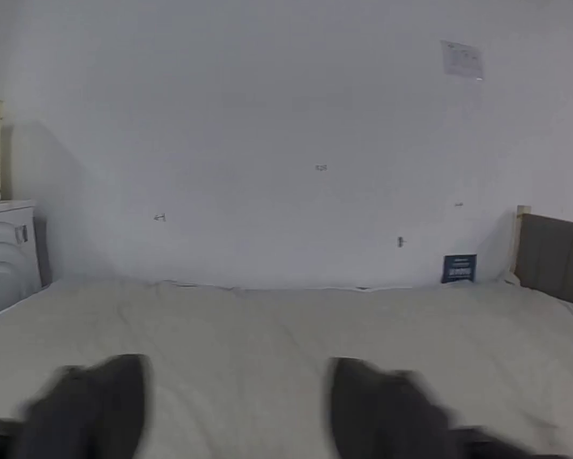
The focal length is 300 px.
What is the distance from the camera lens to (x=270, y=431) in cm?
43.2

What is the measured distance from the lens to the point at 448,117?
1127 millimetres

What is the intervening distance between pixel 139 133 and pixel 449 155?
128.4cm

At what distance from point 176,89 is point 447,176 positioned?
3.814 ft

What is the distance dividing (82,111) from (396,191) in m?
1.378

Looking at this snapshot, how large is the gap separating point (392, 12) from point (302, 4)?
1.276 ft

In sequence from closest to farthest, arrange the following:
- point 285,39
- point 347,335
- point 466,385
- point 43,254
1. point 466,385
2. point 347,335
3. point 285,39
4. point 43,254

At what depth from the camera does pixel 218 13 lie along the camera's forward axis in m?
1.028

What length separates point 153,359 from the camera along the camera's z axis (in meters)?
0.598

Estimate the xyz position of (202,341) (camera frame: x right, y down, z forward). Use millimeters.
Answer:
(-203, 280, 708)

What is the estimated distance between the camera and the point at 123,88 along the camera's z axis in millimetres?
1065

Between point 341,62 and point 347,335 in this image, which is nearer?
point 347,335

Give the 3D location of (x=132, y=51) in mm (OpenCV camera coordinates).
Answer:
(-630, -766, 1038)

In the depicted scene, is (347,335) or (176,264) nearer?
(347,335)

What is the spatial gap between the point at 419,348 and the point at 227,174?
2.882ft

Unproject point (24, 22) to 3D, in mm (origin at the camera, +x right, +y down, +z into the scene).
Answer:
(-1365, -1138, 958)

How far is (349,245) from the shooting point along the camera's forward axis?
3.905 ft

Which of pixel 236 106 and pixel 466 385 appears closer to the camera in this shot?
pixel 466 385

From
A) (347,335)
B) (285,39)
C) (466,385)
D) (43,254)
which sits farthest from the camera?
(43,254)

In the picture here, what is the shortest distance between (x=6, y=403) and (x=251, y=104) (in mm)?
1177

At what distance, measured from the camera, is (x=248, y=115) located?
43.53 inches

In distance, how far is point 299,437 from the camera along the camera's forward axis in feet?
1.394

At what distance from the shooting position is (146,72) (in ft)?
3.471
